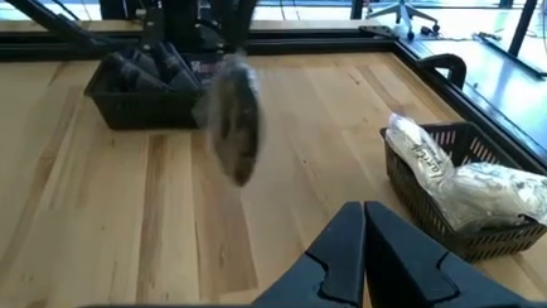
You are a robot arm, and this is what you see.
Query: Can you tell if pixel (149,142) is more than 63cm away from the camera? Yes or no?
Result: No
Query: Which would the camera see as farther away: pixel (419,153) or pixel (23,48)?
Result: Pixel (23,48)
Query: Please compute the straight-line distance between pixel (349,277) and pixel (419,153). Report lengths in centimeters.
Result: 30.2cm
Query: How far off is pixel (444,97) from whoever took this picture? Report lengths in centimeters.
Result: 57.8cm
Query: Give me the range from the camera to pixel (349,277). Report lengths in centimeters.
Result: 6.5cm
